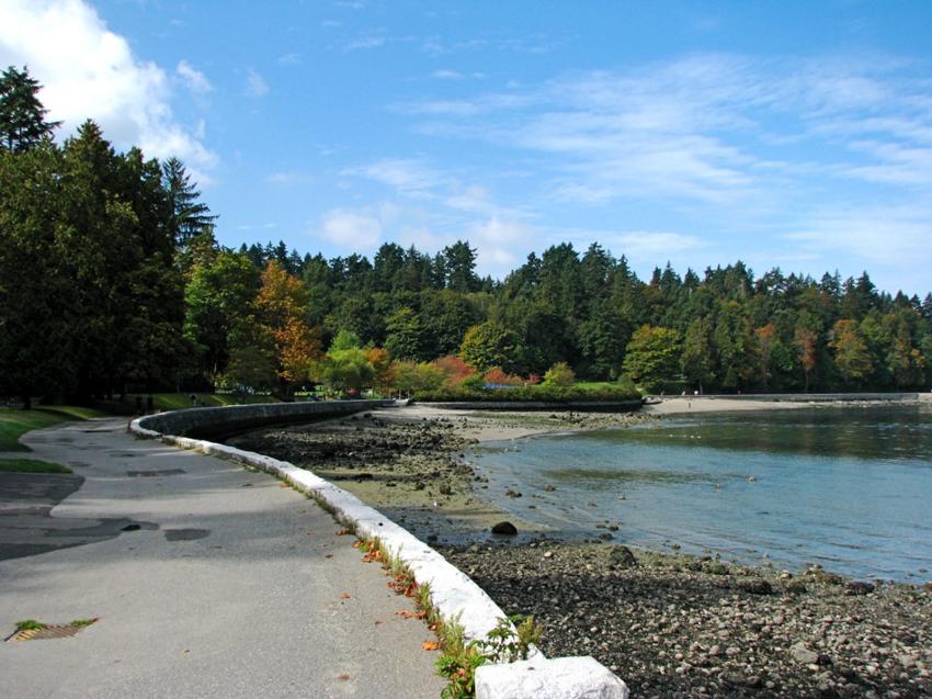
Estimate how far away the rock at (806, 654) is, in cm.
678.1
